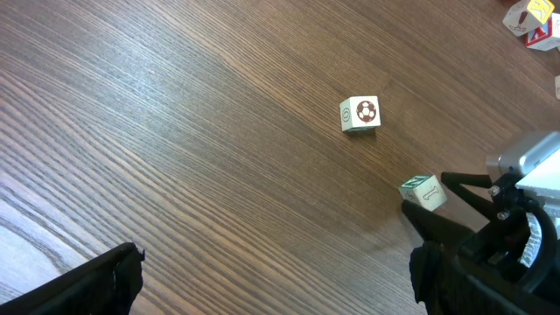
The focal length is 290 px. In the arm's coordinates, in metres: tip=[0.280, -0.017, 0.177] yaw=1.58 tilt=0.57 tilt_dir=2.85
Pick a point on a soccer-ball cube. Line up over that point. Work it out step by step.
Soccer-ball cube: at (360, 118)
Where the gripper would land: (244, 208)
Error right in the image: about 0.110 m
Error up in the image: about 0.088 m
Image right, in the arm's axes = (cos(yaw), sin(yaw)) = (cos(1.58), sin(1.58)) = (-0.009, 1.000)
Image up, in the arm's axes = (-sin(yaw), cos(yaw)) = (-1.000, -0.009)
Move = error right * image right + error up * image up = 0.110 * (-0.009, 1.000) + 0.088 * (-1.000, -0.009) = (-0.089, 0.109) m
Goal = tip + move = (0.280, -0.017) + (-0.089, 0.109) = (0.191, 0.092) m
Length of the move = sqrt((-0.089)^2 + 0.109^2) = 0.141 m
Lined up already (within 0.02 m)? 0.141 >= 0.02, so no
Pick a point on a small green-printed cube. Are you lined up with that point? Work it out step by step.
Small green-printed cube: at (421, 191)
Where the gripper would land: (244, 208)
Error right in the image: about 0.175 m
Error up in the image: about 0.017 m
Image right, in the arm's axes = (cos(yaw), sin(yaw)) = (cos(1.58), sin(1.58)) = (-0.009, 1.000)
Image up, in the arm's axes = (-sin(yaw), cos(yaw)) = (-1.000, -0.009)
Move = error right * image right + error up * image up = 0.175 * (-0.009, 1.000) + 0.017 * (-1.000, -0.009) = (-0.019, 0.175) m
Goal = tip + move = (0.280, -0.017) + (-0.019, 0.175) = (0.261, 0.158) m
Length of the move = sqrt((-0.019)^2 + 0.175^2) = 0.176 m
Lined up (within 0.02 m)? 0.176 >= 0.02, so no
